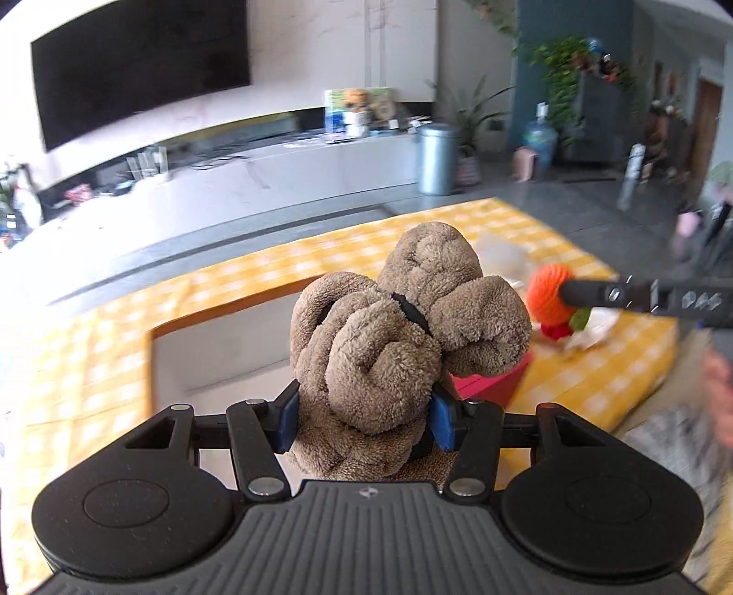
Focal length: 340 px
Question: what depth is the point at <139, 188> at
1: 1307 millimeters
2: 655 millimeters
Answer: 1: 1307 millimeters

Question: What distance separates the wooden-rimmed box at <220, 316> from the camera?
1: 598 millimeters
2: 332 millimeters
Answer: 2: 332 millimeters

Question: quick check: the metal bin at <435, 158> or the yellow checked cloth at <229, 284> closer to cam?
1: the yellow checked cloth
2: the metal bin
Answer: 1: the yellow checked cloth

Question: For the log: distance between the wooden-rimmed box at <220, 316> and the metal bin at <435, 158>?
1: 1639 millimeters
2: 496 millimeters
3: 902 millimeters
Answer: 1: 1639 millimeters

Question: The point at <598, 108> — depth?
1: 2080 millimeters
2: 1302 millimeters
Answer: 1: 2080 millimeters

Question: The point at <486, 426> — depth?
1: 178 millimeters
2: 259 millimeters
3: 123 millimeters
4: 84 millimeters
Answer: 4: 84 millimeters

